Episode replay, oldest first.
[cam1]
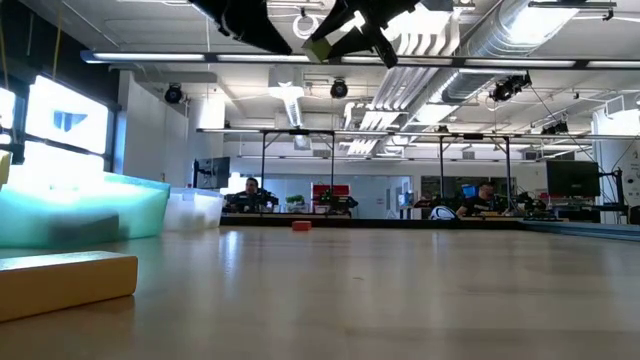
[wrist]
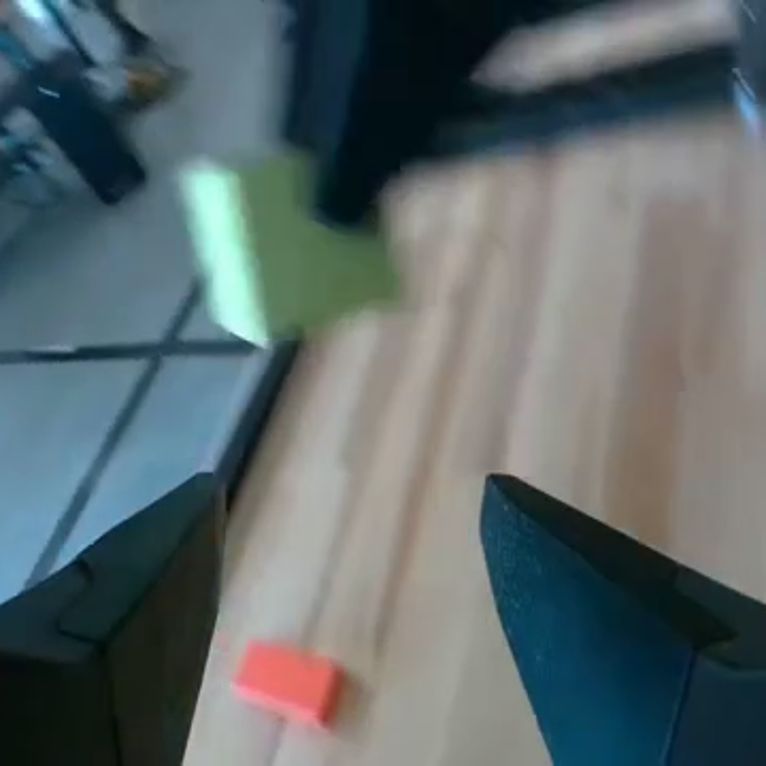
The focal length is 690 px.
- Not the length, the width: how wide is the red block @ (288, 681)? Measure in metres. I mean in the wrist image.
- 0.035 m
